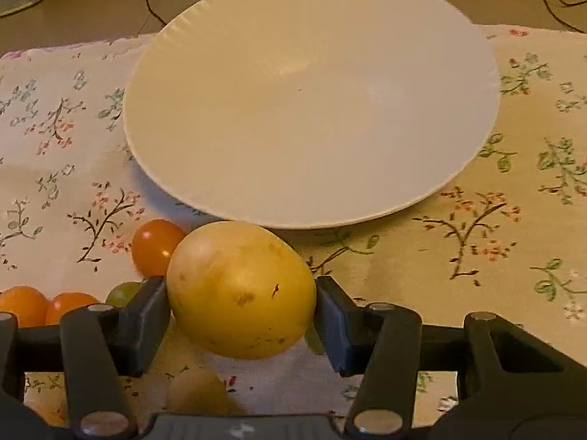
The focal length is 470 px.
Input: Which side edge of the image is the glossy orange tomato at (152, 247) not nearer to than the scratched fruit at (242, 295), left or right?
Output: Right
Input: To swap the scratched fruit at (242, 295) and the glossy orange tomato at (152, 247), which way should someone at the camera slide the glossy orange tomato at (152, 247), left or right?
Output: Right
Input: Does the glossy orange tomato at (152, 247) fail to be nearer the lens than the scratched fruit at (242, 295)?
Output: Yes
